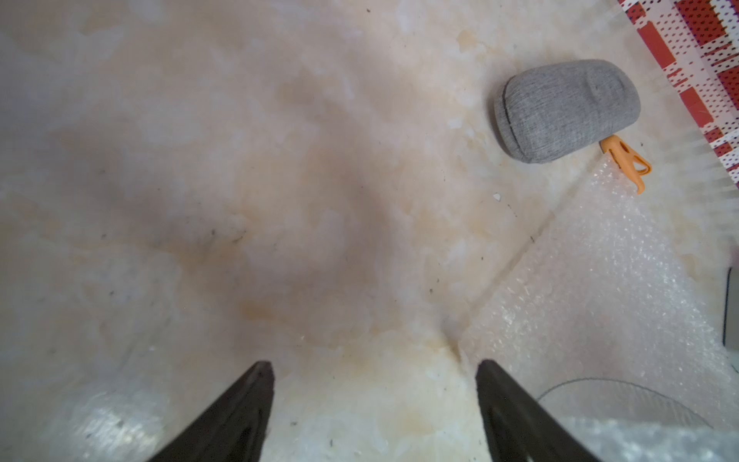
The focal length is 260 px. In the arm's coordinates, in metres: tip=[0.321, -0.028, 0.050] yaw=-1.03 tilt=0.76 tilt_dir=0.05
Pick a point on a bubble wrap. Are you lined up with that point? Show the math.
Bubble wrap: pixel (594, 308)
Spot straight below the gripper: (341, 350)
Offset right in the image ≈ 0.212 m
Offset up in the image ≈ 0.010 m
Image right, in the arm's axes = (cos(yaw), sin(yaw)) = (cos(-1.03), sin(-1.03)) = (0.515, -0.857)
Image up, in the arm's axes = (-sin(yaw), cos(yaw)) = (0.857, 0.515)
Move = offset right × image right + offset up × image up = 0.212 × (0.515, -0.857) + 0.010 × (0.857, 0.515) = (0.118, -0.177) m
Goal = tip + move = (0.321, -0.028) + (0.118, -0.177) = (0.439, -0.205) m
Length of the move = √(0.118² + (-0.177)²) = 0.213 m
Lined up (within 0.02 m)? 0.213 ≥ 0.02, so no
